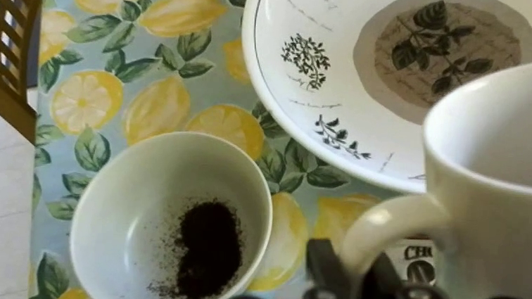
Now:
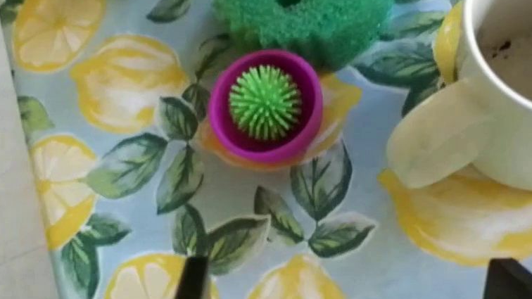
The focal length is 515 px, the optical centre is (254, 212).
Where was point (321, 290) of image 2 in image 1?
out of view
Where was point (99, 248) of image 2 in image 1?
out of view
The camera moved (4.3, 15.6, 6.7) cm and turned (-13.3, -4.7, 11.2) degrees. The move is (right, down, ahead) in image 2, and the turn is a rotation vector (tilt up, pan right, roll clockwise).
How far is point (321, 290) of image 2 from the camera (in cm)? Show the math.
In image 1: out of view, so can't triangulate
Depth by eye ≈ 27.0 cm
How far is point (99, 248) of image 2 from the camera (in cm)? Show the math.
In image 1: out of view, so can't triangulate
Depth by eye ≈ 31.5 cm
